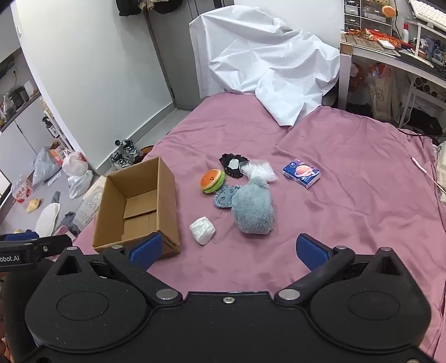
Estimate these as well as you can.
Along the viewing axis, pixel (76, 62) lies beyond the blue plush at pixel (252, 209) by 56.6 cm.
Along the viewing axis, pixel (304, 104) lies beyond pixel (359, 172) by 16.9 cm.
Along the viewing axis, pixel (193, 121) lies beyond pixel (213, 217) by 26.2 cm.
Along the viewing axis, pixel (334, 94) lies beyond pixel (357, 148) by 25.9 cm.
